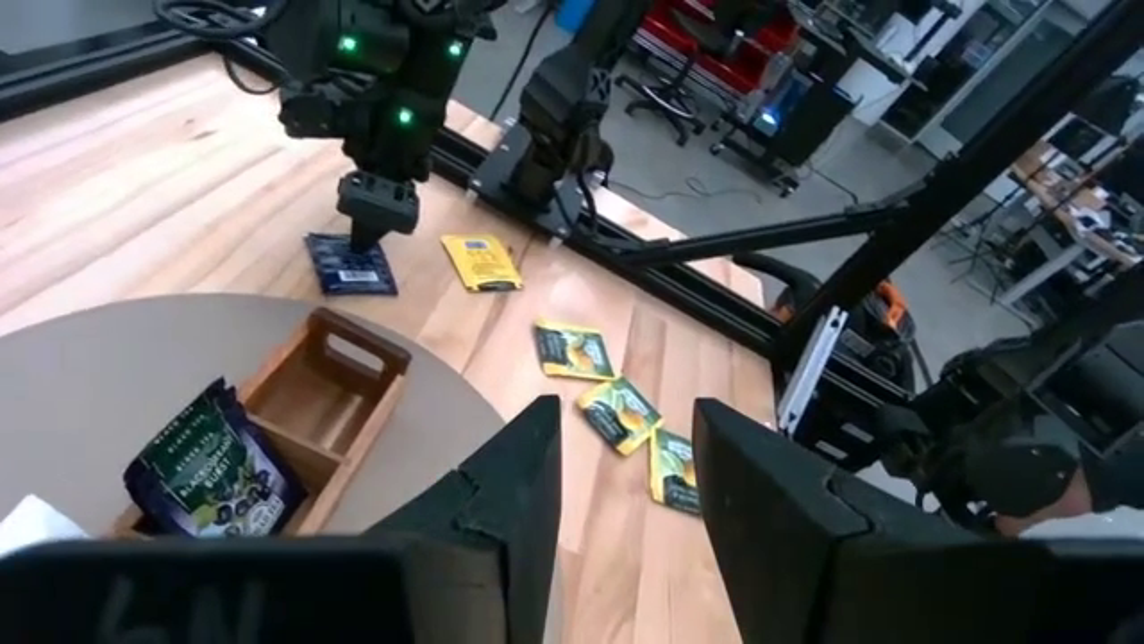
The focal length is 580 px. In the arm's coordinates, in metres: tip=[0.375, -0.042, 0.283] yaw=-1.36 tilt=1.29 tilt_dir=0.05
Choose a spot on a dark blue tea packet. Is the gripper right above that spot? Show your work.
Dark blue tea packet: at (354, 274)
Where the gripper would land: below the picture
Error right in the picture ~ -0.084 m
Error up in the picture ~ 0.336 m
Picture right, in the arm's axes = (cos(yaw), sin(yaw)) = (cos(-1.36), sin(-1.36)) = (0.209, -0.978)
Picture up, in the arm's axes = (-sin(yaw), cos(yaw)) = (0.978, 0.209)
Move = error right * picture right + error up * picture up = -0.084 * (0.209, -0.978) + 0.336 * (0.978, 0.209) = (0.311, 0.152) m
Goal = tip + move = (0.375, -0.042) + (0.311, 0.152) = (0.686, 0.110) m
Distance to move = sqrt(0.311**2 + 0.152**2) = 0.346 m
Lined up (within 0.02 m)? 0.346 >= 0.02, so no
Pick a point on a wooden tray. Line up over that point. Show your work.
Wooden tray: at (319, 396)
Where the gripper would land: below the picture
Error right in the picture ~ -0.067 m
Error up in the picture ~ 0.204 m
Picture right, in the arm's axes = (cos(yaw), sin(yaw)) = (cos(-1.36), sin(-1.36)) = (0.209, -0.978)
Picture up, in the arm's axes = (-sin(yaw), cos(yaw)) = (0.978, 0.209)
Move = error right * picture right + error up * picture up = -0.067 * (0.209, -0.978) + 0.204 * (0.978, 0.209) = (0.186, 0.108) m
Goal = tip + move = (0.375, -0.042) + (0.186, 0.108) = (0.561, 0.066) m
Distance to move = sqrt(0.186**2 + 0.108**2) = 0.215 m
Already lined up (within 0.02 m)? 0.215 >= 0.02, so no
